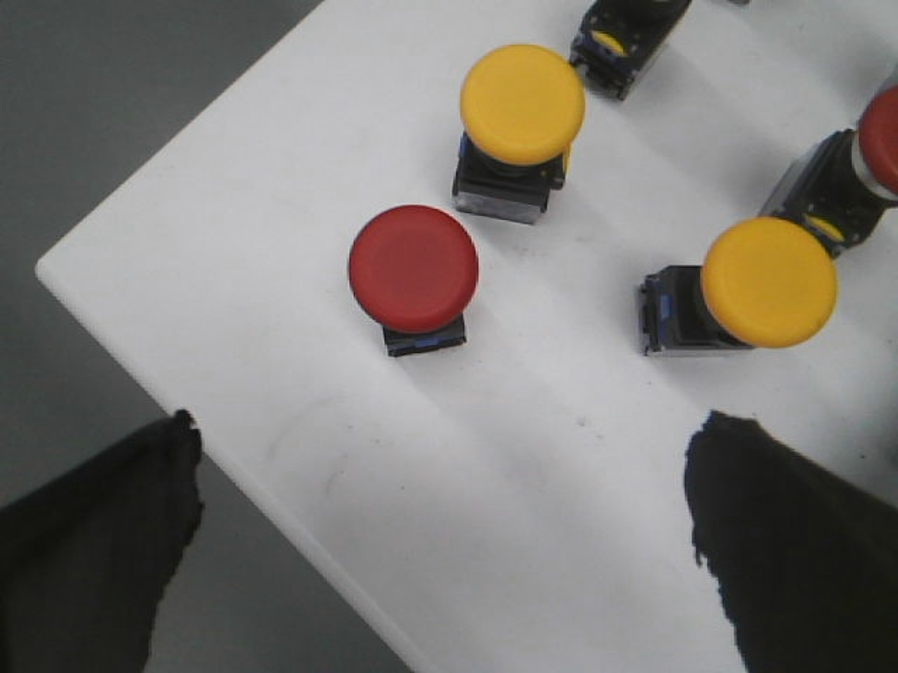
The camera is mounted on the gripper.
Input: Given a 0.08 m finger opening, is the red-capped button seen at (413, 255) narrow enough?
Output: yes
Input: Which way in the image, up or down, should the robot move the red-capped button seen at (413, 255) to put it at the yellow button seen at (522, 91)?
Output: up
Input: I'm curious, is the yellow button seen at (522, 91) wider than 0.05 m?
Output: no
